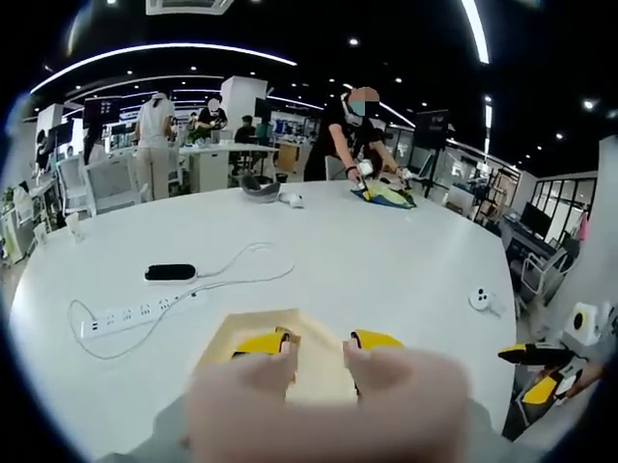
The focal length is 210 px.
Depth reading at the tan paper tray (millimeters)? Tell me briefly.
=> Roughly 245 millimetres.
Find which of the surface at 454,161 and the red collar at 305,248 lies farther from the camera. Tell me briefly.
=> This image doesn't seem to have a red collar in it.
